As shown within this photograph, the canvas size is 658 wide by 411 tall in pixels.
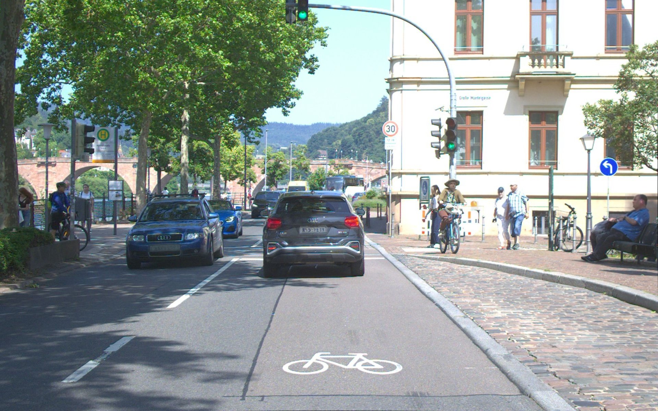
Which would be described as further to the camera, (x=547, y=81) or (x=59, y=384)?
(x=547, y=81)

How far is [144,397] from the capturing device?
8.66 meters

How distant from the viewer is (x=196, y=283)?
19.4 meters

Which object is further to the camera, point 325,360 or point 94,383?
point 325,360

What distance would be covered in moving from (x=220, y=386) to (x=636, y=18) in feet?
117

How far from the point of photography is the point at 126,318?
14206 mm

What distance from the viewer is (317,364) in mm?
10205

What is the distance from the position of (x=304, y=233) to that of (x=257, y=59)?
91.4 feet

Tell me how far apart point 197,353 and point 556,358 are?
10.9ft

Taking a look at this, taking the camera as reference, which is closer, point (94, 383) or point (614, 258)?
point (94, 383)

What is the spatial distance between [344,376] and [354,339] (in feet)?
7.73

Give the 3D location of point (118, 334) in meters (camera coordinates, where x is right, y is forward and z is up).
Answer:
(-2.23, 12.58, -1.42)

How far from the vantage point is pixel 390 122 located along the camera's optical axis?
140 ft

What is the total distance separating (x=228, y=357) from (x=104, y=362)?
1.11 metres

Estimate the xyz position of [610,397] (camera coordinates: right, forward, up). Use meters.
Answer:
(2.02, 8.34, -1.38)

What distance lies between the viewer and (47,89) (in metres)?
49.8

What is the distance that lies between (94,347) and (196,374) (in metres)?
2.02

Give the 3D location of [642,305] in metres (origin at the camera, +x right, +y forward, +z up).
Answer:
(4.01, 14.91, -1.31)

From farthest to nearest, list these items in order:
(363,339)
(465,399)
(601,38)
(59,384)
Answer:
1. (601,38)
2. (363,339)
3. (59,384)
4. (465,399)

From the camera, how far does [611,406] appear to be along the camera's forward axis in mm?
8070

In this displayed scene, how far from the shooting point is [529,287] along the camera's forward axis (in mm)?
17630

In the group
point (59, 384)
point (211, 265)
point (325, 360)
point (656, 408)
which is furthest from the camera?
point (211, 265)

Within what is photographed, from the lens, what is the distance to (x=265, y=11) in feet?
151
